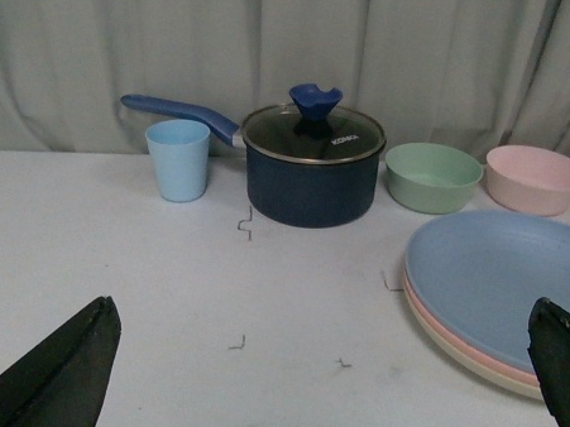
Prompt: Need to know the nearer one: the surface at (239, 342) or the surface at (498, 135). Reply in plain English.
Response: Should be the surface at (239, 342).

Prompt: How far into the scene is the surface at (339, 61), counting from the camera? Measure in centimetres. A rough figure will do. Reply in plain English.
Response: The camera is 63 centimetres from the surface at (339, 61).

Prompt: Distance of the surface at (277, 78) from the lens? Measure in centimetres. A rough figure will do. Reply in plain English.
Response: About 64 centimetres from the camera.

